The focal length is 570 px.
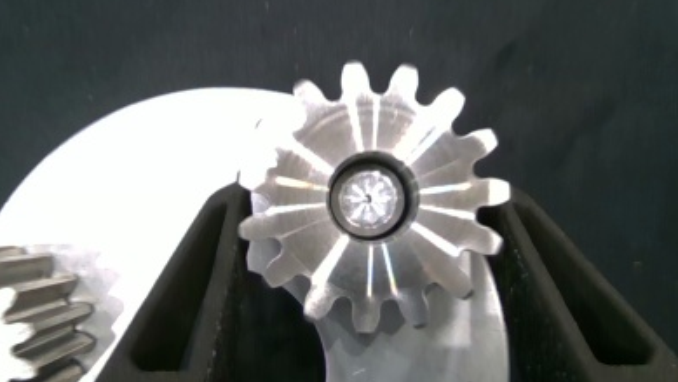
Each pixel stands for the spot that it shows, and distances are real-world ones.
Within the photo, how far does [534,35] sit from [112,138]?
0.11 metres

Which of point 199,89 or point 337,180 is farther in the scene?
point 199,89

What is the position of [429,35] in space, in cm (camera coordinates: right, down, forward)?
(2.2, -3.8, 14.4)

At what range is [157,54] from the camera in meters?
0.15

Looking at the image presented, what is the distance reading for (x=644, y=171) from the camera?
141mm

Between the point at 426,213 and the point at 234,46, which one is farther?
the point at 234,46

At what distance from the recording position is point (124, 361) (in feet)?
0.24

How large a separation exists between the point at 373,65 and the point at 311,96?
0.159 ft

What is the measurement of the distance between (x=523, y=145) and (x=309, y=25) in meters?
0.06

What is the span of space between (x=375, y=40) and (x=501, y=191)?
0.201ft

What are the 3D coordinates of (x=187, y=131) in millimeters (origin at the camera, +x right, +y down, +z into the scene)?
(-36, -14, 135)

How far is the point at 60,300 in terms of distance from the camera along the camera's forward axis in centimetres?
12.8

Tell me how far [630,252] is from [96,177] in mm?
131

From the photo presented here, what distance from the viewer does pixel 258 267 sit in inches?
3.97

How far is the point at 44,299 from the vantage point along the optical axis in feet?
0.40

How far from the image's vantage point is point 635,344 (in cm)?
8.2

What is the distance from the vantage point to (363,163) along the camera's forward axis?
0.10 m

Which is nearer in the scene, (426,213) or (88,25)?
(426,213)

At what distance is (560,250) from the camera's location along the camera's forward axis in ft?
0.32

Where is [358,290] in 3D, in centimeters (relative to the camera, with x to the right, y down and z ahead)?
(0.3, 1.7, 9.7)

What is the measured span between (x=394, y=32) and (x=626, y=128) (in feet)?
0.20
